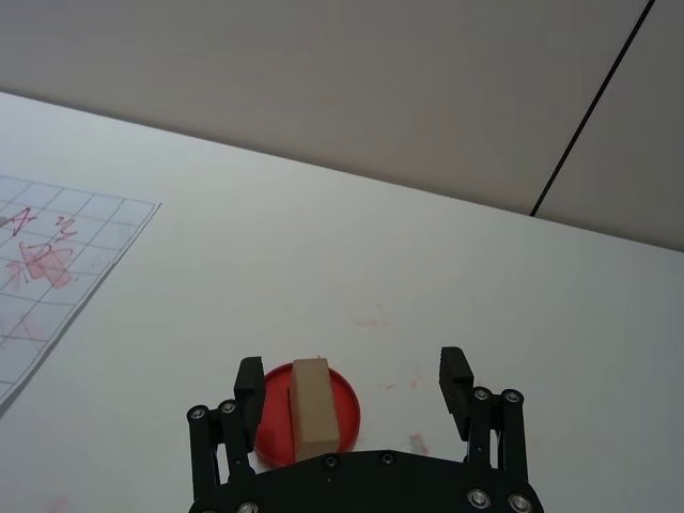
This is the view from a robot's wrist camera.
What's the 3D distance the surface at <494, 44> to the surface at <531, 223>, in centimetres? Around 17.1 cm.
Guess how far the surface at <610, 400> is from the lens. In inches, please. Around 11.6 in.
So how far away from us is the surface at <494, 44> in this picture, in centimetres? Around 32.6 cm.
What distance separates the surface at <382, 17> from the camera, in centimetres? Around 33.4 cm.
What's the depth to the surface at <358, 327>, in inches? Around 12.3 in.
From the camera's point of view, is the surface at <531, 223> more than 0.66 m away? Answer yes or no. No.
